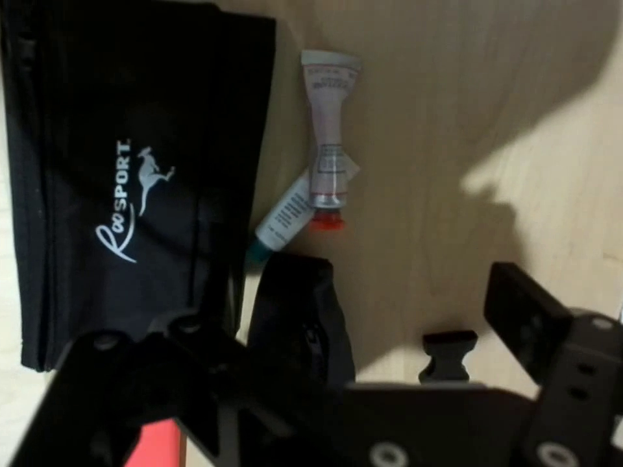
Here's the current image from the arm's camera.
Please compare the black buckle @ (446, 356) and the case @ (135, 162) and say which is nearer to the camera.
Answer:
case
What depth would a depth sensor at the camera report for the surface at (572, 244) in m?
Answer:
0.317
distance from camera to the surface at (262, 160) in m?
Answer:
0.230
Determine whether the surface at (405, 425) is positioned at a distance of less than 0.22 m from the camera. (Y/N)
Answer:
Y
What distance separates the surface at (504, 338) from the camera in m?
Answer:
0.156
